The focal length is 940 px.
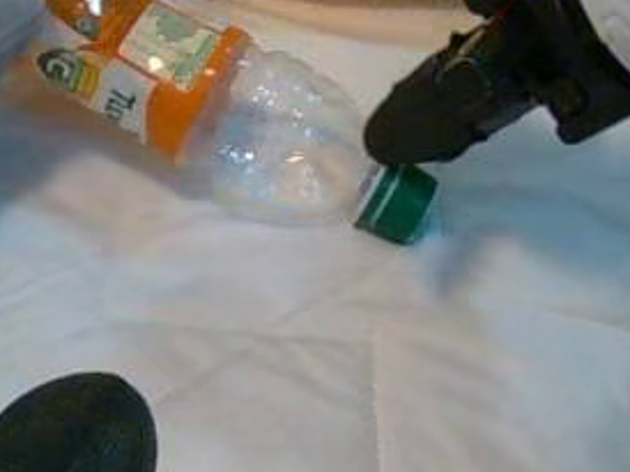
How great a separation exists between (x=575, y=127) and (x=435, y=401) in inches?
3.82

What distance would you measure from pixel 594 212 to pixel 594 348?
55 mm

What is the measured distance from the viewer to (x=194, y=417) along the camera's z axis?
0.29 meters

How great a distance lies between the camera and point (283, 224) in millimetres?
334

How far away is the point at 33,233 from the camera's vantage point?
32.7cm

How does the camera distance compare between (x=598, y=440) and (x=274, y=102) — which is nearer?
(x=598, y=440)

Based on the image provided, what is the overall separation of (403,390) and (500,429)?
0.03m

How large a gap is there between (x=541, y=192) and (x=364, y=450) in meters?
0.12

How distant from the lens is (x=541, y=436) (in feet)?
0.99

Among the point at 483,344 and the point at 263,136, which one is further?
the point at 263,136

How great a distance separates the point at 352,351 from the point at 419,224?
0.180 feet

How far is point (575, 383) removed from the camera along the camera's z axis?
0.31 metres

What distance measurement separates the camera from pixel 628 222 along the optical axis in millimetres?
350

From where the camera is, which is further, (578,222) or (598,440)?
(578,222)

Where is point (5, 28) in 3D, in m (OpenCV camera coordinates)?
(-0.094, -0.062, 0.300)

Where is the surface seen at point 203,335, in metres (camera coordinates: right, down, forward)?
(-0.036, 0.033, 0.305)

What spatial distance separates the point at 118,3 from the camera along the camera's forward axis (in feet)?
1.06

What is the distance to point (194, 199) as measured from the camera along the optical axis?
13.35 inches

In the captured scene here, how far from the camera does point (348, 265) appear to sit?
0.33 metres

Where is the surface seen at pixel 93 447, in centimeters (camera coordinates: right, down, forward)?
(-2.0, 1.9, 8.3)

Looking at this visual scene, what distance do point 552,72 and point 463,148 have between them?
48 mm
